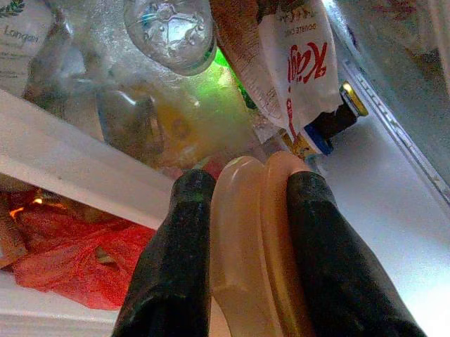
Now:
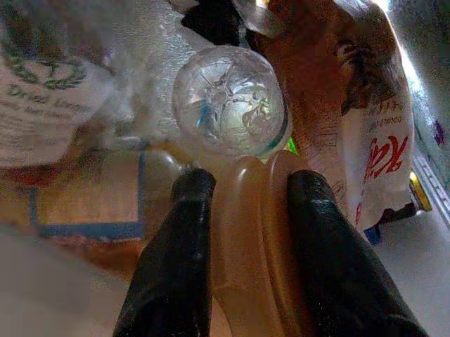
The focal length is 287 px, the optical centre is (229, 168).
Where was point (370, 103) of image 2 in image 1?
[279, 10]
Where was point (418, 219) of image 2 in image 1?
[359, 125]
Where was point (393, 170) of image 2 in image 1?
[320, 75]
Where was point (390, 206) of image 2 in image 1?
[326, 109]
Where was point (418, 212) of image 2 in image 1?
[358, 118]
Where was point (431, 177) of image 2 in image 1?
[367, 89]
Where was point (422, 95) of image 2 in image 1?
[332, 4]
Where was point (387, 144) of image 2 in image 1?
[308, 51]
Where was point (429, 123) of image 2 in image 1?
[345, 30]
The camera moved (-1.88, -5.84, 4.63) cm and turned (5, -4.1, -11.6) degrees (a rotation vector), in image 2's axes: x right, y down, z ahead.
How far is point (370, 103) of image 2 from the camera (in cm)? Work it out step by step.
Match in image 1: (279, 10)
Lens distortion: small
With the camera's turn undone = (279, 10) rotated by (-5, 4.1, 11.6) degrees = (326, 53)
Parallax in y = 53 - 103 = -50 px
Pixels from centre = 53 - 168 = -115 px
Depth = (focal length * move down - pixels from centre * move ahead) / parallax = (287 * (-5.84) - (-115) * 4.63) / (-50) = (-1676.08 - (-532.45)) / (-50) = -1143.63 / (-50) = 22.9 cm
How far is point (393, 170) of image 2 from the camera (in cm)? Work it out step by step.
Match in image 1: (320, 75)
Lens distortion: small
With the camera's turn undone = (320, 75) rotated by (-5, 4.1, 11.6) degrees = (355, 122)
Parallax in y = 122 - 170 = -48 px
Pixels from centre = 122 - 168 = -46 px
Depth = (focal length * move down - pixels from centre * move ahead) / parallax = (287 * (-5.84) - (-46) * 4.63) / (-48) = (-1676.08 - (-212.98)) / (-48) = -1463.1 / (-48) = 30.5 cm
